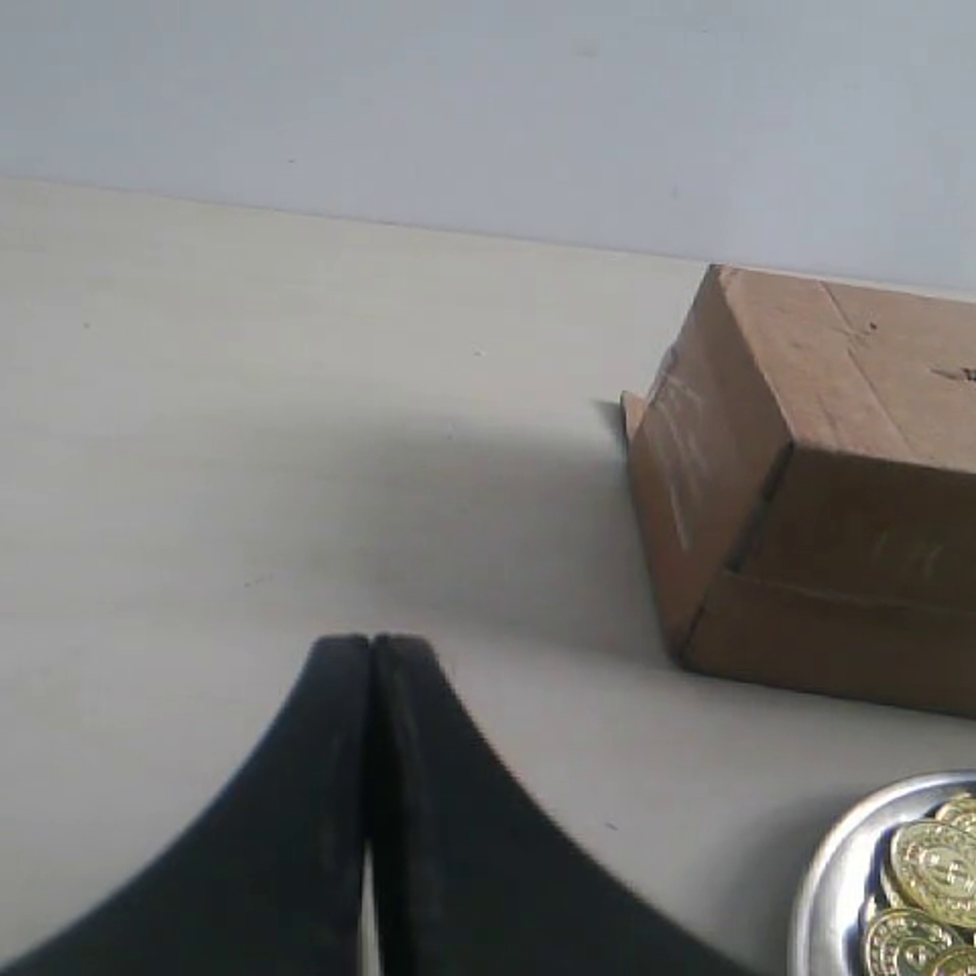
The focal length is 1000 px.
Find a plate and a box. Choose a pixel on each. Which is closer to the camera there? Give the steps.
Plate: pixel (834, 875), depth ≈ 29.4 cm
Box: pixel (863, 531), depth ≈ 32.4 cm
Compare the depths: 29.4 < 32.4
Closer: plate
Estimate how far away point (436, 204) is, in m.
0.665
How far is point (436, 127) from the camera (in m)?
0.634
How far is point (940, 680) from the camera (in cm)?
35.7
